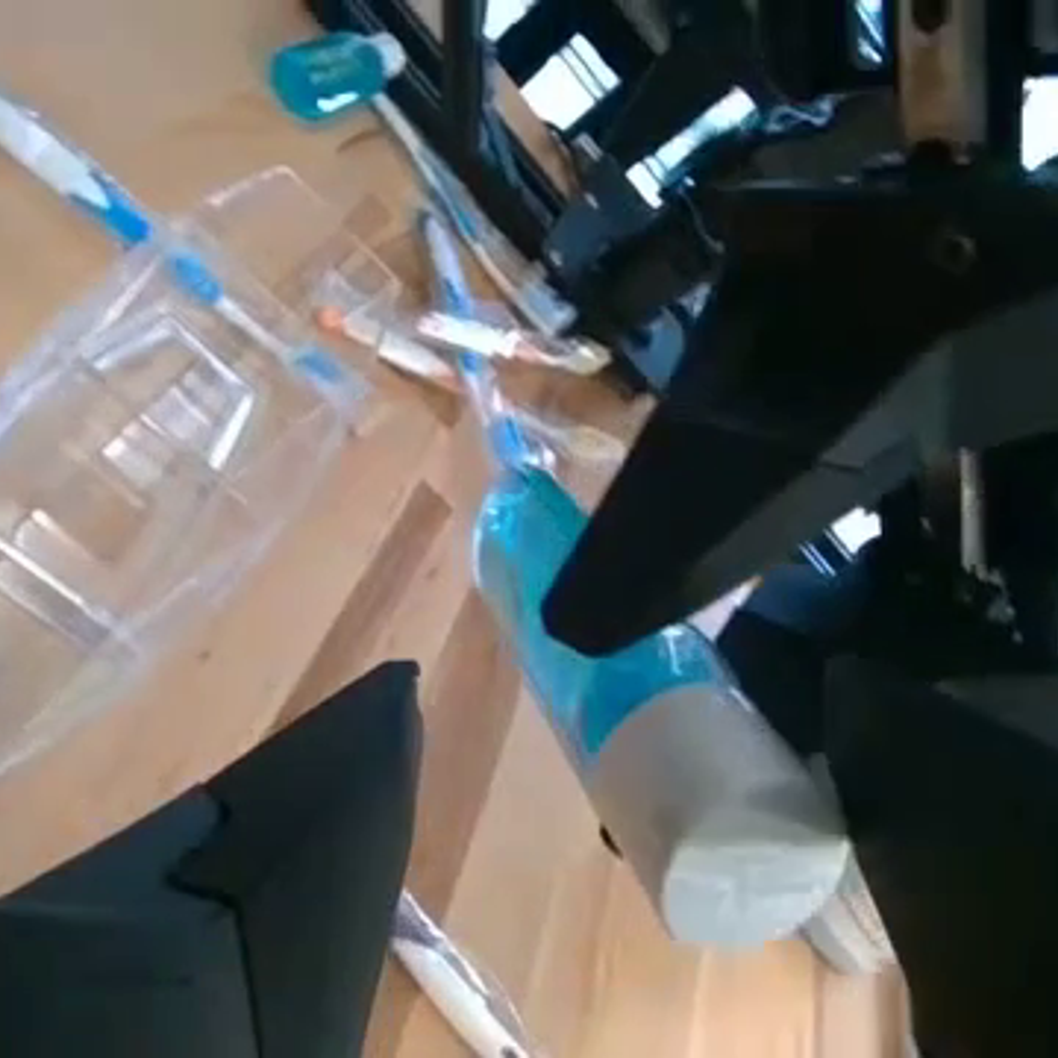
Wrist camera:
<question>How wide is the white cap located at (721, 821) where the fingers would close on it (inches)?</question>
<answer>about 0.8 inches</answer>
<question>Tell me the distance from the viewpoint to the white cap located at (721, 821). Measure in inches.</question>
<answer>about 3.7 inches</answer>
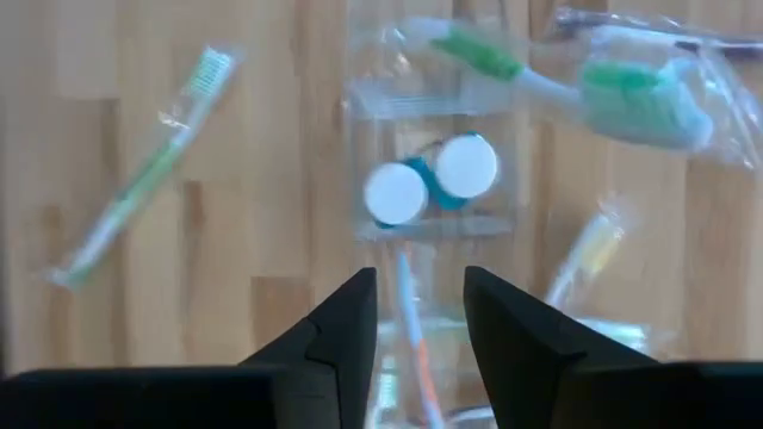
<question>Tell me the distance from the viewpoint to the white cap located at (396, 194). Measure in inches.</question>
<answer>about 5.5 inches</answer>
